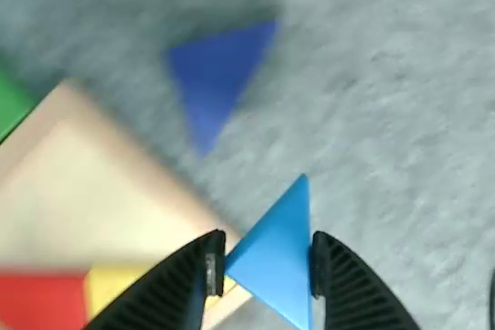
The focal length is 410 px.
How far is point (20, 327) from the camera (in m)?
0.192
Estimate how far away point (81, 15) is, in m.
0.164
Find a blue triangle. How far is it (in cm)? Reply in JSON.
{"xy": [268, 261], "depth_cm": 11.4}
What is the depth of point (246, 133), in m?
0.179
